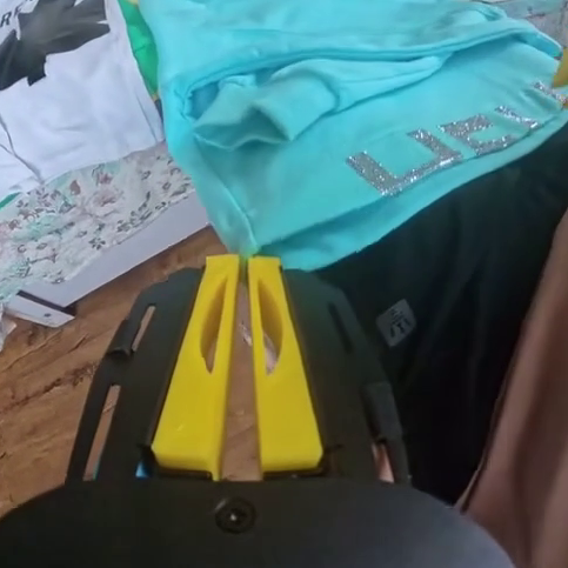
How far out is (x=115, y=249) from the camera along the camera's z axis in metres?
0.70

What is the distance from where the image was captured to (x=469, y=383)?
0.18 m

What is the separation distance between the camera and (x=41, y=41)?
315 millimetres

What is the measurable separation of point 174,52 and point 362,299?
1.090ft

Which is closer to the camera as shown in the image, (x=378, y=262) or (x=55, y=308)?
(x=378, y=262)

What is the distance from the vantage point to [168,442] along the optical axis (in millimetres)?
64

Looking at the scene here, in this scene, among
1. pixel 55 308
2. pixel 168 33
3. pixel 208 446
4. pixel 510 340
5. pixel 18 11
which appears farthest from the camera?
pixel 55 308

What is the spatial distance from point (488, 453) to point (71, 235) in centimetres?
64.7

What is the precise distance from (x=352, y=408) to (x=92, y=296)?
999mm

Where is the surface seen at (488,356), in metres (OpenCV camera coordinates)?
(0.120, 0.044, 0.175)

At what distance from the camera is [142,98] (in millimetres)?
341

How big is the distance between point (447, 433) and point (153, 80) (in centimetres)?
44.8

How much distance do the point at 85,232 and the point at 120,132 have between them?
26.4 cm

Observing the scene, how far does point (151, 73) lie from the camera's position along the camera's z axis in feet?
1.08

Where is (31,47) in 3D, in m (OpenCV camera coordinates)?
(-0.368, -0.345, 0.317)

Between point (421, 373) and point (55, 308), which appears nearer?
point (421, 373)

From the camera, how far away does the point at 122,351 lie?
8.0cm

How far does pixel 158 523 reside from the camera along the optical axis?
46 millimetres

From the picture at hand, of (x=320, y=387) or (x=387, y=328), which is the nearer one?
(x=320, y=387)

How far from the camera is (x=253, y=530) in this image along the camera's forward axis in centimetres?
4.7

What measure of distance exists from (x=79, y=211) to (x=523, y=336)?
59.9 cm

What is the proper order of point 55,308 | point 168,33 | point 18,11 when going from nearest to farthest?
point 168,33
point 18,11
point 55,308

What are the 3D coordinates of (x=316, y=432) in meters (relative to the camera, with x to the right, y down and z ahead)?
(0.008, 0.032, 0.069)
